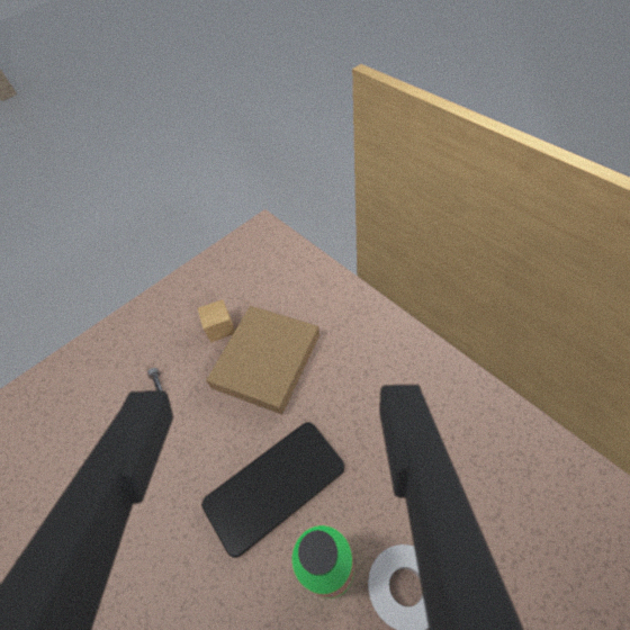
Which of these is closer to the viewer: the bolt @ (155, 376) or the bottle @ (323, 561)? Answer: bottle
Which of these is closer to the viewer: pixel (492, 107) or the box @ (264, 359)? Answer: box @ (264, 359)
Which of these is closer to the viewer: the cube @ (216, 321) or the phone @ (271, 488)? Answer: phone
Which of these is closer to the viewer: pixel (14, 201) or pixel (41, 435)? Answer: pixel (41, 435)
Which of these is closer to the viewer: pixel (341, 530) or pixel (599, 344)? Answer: pixel (341, 530)
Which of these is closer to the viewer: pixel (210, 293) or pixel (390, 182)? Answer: pixel (210, 293)
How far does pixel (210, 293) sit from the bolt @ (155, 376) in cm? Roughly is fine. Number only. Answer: 15
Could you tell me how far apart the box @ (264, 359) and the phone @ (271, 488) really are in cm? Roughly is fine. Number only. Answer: 15
